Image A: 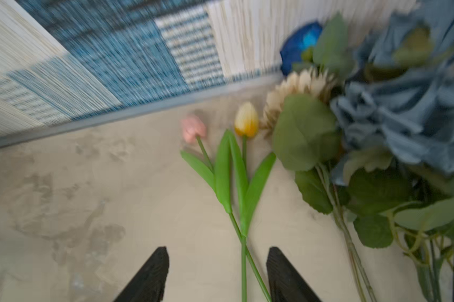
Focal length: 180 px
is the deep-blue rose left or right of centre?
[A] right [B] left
A
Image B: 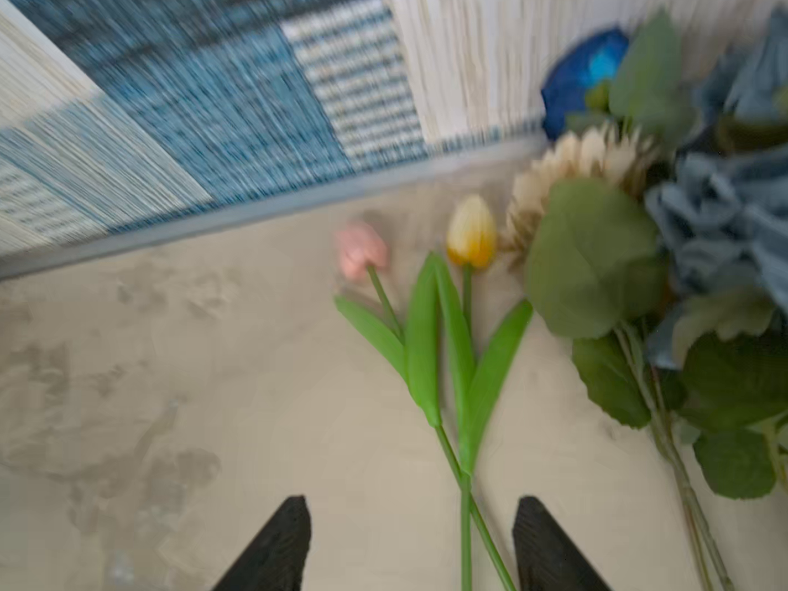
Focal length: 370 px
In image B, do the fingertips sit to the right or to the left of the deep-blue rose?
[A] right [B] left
B
